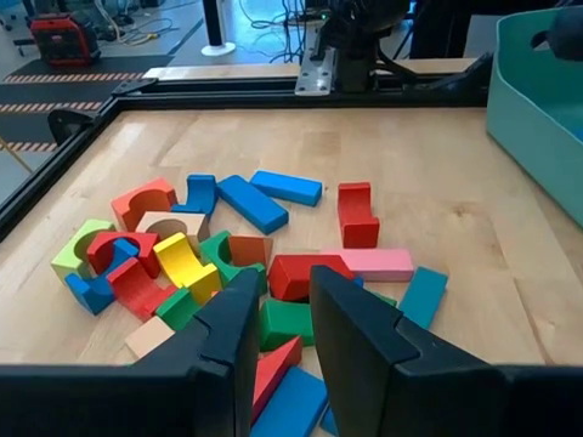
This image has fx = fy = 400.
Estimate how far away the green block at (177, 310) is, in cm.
29.7
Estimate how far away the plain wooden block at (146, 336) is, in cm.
26.3
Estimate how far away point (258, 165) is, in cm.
47.7
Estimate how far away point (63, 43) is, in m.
3.53
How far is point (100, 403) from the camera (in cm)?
3.6
